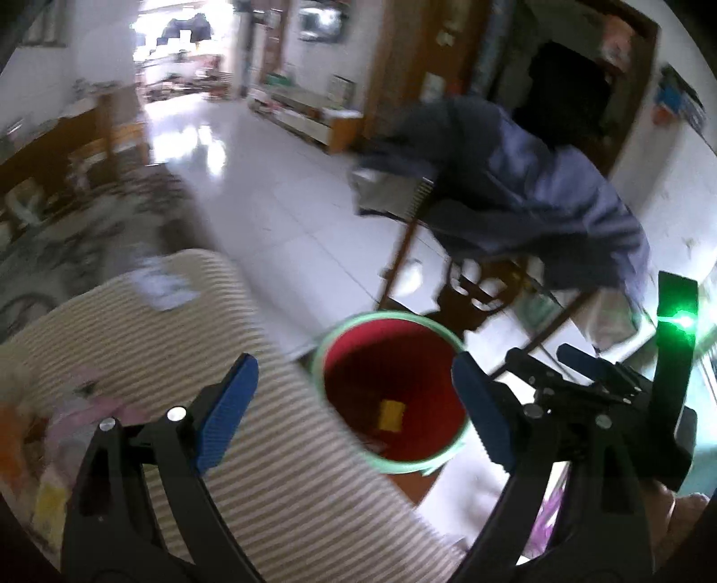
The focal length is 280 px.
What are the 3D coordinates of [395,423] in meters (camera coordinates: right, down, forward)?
(0.070, 0.255, 0.444)

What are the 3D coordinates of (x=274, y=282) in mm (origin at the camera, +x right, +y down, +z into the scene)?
(-394, 8, 1289)

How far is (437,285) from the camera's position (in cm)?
150.0

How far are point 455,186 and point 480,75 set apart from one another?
1966 millimetres

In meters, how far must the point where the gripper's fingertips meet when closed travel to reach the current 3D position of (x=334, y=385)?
0.393

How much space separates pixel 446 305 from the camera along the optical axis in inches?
23.37

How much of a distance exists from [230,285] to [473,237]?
0.397 m

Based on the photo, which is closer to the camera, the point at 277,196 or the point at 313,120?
the point at 277,196

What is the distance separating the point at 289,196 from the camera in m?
1.802

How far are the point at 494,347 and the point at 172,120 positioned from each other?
452.6cm

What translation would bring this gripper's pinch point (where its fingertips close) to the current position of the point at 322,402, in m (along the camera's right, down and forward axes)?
(-0.034, 0.085, 0.122)

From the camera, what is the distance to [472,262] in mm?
527

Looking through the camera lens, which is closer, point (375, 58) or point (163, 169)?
point (163, 169)

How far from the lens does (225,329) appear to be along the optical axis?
276 millimetres

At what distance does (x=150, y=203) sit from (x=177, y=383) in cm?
36.6

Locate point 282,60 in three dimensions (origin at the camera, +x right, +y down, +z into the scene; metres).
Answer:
(-1.009, -2.988, 2.759)

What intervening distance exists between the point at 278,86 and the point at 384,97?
1748 mm

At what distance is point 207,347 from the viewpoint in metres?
0.258

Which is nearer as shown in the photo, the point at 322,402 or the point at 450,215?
the point at 322,402

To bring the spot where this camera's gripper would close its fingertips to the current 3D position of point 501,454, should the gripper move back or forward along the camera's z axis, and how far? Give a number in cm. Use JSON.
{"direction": "back", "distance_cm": 6.8}

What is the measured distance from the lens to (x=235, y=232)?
1471 millimetres

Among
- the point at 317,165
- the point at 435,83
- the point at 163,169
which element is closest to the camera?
the point at 163,169

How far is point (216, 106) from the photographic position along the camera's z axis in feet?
10.748

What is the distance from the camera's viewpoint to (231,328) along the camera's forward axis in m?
0.279

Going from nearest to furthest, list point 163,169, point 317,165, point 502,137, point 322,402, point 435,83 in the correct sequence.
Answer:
point 322,402
point 502,137
point 163,169
point 435,83
point 317,165

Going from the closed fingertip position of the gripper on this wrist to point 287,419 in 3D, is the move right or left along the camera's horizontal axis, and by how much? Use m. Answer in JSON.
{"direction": "left", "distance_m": 0.064}

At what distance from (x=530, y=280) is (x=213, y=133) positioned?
326.7cm
